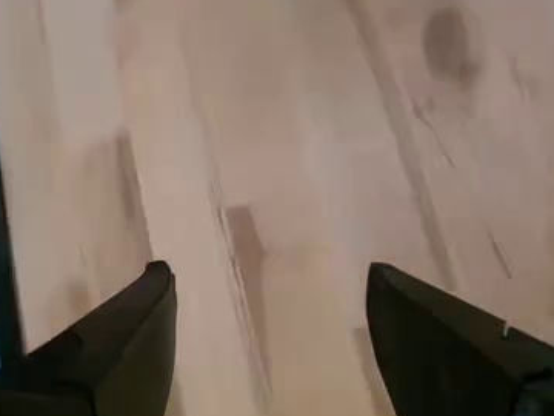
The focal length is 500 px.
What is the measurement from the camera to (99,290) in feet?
0.838

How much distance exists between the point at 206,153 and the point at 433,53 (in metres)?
0.109

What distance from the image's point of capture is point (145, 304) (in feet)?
0.263

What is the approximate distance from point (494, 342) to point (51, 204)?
10.00 inches

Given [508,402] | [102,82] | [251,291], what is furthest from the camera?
[102,82]

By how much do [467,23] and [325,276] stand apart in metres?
0.117

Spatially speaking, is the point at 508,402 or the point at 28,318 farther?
the point at 28,318

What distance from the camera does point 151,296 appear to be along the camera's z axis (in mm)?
83

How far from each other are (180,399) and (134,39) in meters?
0.186

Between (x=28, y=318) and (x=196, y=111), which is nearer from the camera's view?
(x=196, y=111)

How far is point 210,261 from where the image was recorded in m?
0.236

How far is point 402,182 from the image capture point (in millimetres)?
209

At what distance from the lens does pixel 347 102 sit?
8.63 inches

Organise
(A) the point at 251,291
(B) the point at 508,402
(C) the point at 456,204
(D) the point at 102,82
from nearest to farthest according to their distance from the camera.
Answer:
(B) the point at 508,402
(C) the point at 456,204
(A) the point at 251,291
(D) the point at 102,82

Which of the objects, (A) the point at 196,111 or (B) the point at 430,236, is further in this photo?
(A) the point at 196,111

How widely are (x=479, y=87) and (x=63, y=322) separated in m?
0.232

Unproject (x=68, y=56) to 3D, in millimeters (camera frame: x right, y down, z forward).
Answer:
(-120, -87, 274)

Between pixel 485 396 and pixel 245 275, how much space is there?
16.6cm

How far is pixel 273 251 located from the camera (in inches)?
8.87

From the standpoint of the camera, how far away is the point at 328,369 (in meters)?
0.214

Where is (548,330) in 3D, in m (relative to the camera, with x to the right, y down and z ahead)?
(0.097, 0.044, 0.189)

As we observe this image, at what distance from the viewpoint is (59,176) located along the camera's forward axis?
0.270m

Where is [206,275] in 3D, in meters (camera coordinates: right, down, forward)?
(-0.034, 0.032, 0.236)
